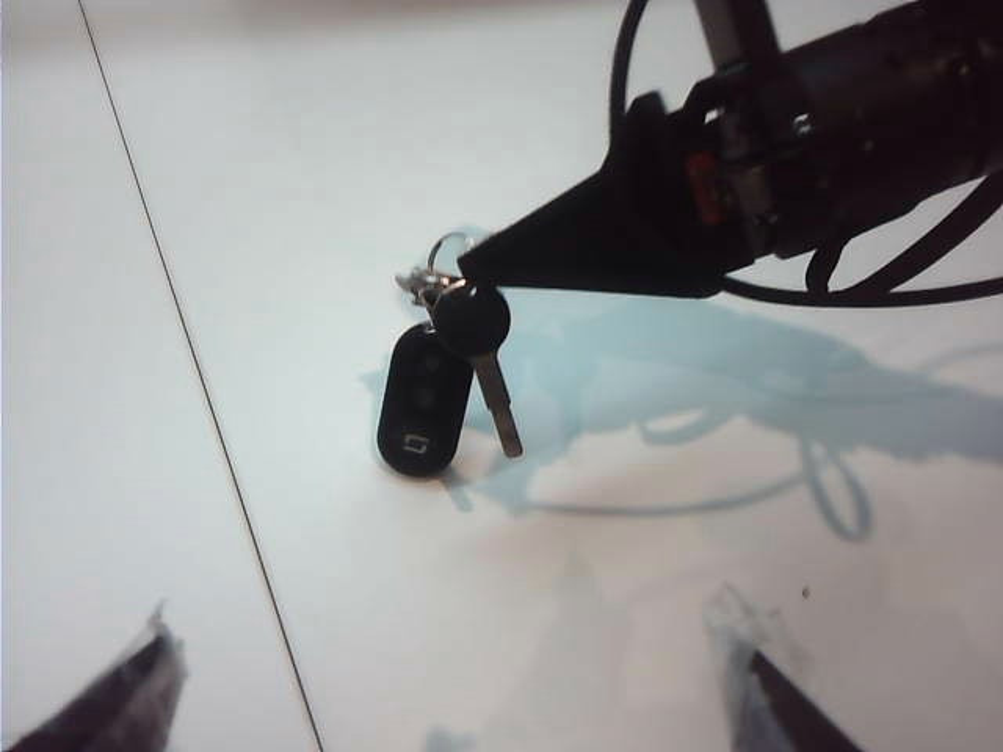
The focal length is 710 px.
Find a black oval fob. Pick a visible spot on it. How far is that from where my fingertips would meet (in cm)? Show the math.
Where the fingertips would meet: pixel (445, 662), depth ≈ 9.5 cm
Black oval fob: pixel (430, 379), depth ≈ 29.2 cm
Ahead = object depth − fingertip depth = 29.2 − 9.5 = 19.7 cm
Right of the fingertips ≈ -2.6 cm
Down from the fingertips ≈ -3.7 cm
Straight-line distance = √(ahead² + right² + down²) = √(19.7² + (-2.6)² + (-3.7)²) = 20.2 cm
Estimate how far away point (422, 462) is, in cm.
30.0
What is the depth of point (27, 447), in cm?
30.0
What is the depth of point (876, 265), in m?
0.437
